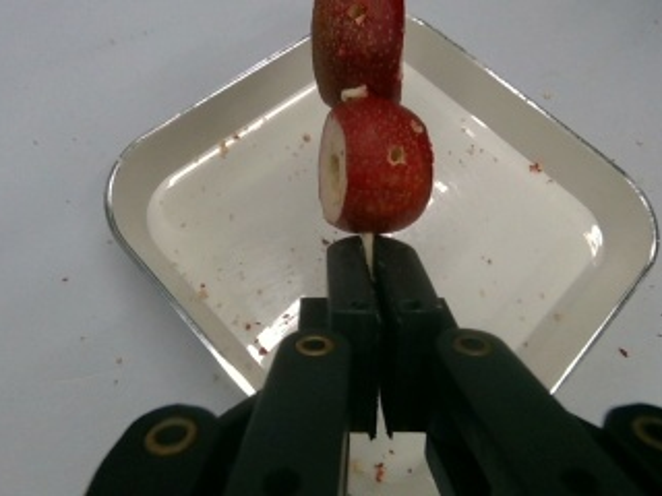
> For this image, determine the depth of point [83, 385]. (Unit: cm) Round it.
Around 13 centimetres.
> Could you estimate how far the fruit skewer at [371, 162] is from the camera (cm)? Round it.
Maybe 9 centimetres.
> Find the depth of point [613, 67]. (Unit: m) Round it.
0.22 metres.
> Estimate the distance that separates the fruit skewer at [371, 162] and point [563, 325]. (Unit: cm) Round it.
Straight line: 11 centimetres.
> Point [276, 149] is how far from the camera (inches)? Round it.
It's roughly 7 inches from the lens.
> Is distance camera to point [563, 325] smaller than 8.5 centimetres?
No
